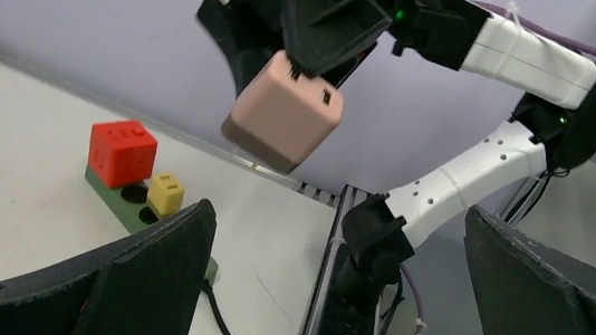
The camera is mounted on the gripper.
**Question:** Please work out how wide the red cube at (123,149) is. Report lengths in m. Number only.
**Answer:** 0.079

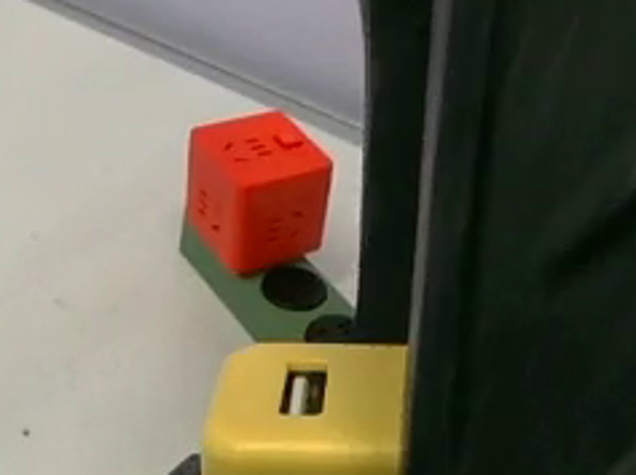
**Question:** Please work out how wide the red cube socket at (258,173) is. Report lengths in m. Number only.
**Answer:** 0.077

